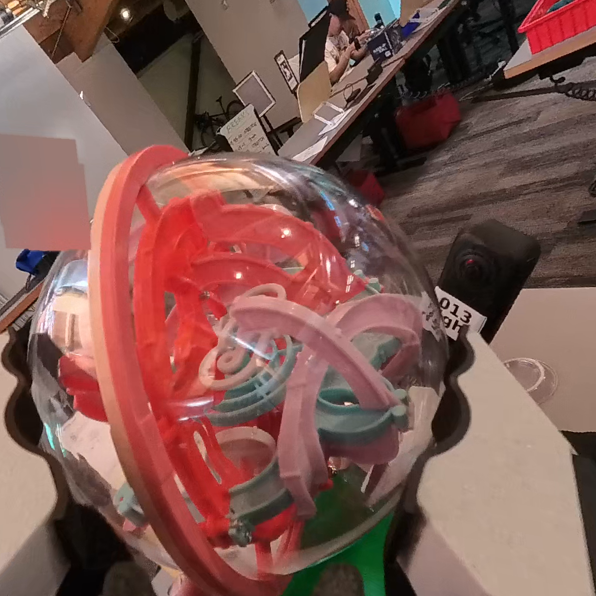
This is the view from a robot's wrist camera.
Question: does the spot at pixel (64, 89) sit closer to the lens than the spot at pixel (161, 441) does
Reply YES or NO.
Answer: NO

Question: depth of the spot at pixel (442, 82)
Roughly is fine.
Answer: 4.49 m

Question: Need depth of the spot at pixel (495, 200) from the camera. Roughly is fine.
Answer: 2.59 m

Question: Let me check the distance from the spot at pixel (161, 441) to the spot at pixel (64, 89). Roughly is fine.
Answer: 5.49 m

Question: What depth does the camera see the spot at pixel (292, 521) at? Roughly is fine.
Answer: 0.10 m

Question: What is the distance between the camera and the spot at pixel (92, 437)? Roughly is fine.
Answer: 0.10 m

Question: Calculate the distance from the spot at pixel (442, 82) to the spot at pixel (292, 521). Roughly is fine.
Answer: 5.00 m

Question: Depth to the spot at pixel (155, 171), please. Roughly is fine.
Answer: 0.12 m

